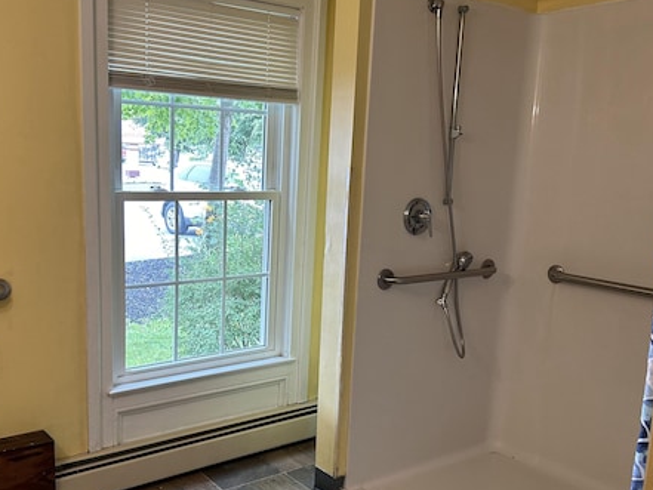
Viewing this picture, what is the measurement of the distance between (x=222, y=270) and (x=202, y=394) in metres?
0.50

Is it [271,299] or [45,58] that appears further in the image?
[271,299]

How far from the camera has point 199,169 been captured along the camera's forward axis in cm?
267

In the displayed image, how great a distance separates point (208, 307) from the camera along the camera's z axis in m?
2.79

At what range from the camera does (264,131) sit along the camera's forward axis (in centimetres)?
283

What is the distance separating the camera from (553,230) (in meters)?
2.88

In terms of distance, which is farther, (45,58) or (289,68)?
(289,68)

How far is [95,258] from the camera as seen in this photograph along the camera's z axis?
7.84 ft

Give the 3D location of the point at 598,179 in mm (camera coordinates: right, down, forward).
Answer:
(1022, -242, 2727)

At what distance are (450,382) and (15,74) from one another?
197cm

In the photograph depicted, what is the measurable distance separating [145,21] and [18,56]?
46cm

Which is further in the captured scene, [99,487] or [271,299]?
[271,299]

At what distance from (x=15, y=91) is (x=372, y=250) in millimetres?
1288

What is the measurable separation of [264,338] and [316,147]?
32.6 inches

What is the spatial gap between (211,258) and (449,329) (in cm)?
99

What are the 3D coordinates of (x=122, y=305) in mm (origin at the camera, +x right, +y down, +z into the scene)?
(-753, 223, 2543)

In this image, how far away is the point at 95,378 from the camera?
8.06 feet

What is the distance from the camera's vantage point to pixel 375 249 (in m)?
2.53

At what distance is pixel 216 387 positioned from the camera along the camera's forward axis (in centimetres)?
278

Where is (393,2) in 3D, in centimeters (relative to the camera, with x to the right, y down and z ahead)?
(22, -81, 243)

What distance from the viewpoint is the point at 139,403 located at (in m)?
2.58
